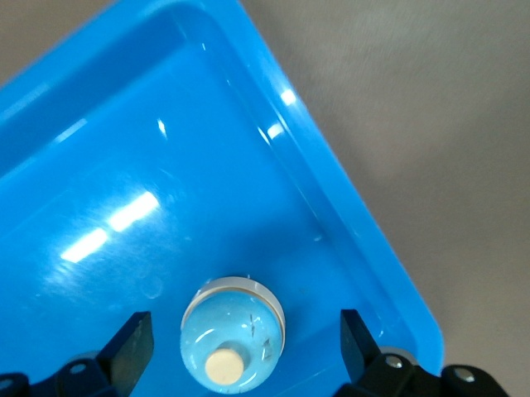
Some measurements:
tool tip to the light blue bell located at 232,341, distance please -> Approximately 0.7 inches.
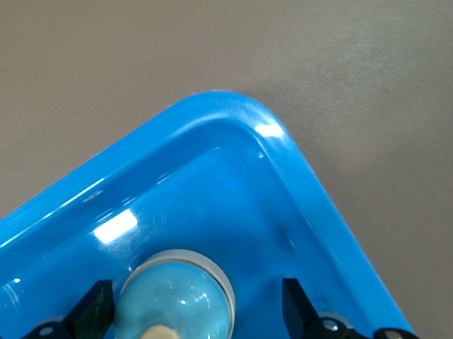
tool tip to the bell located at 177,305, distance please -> Approximately 1.3 inches.
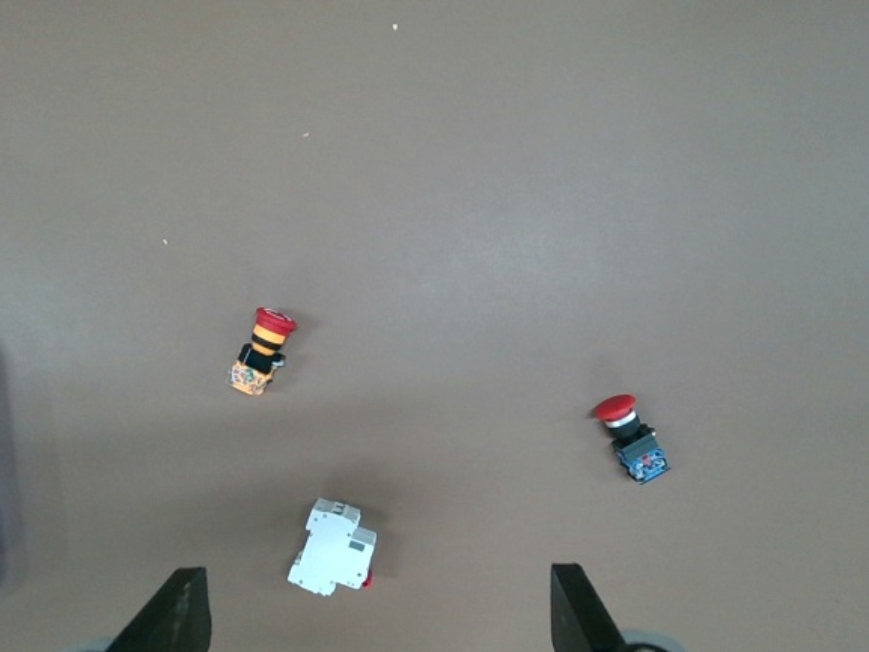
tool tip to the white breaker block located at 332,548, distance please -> Approximately 15.4 inches.
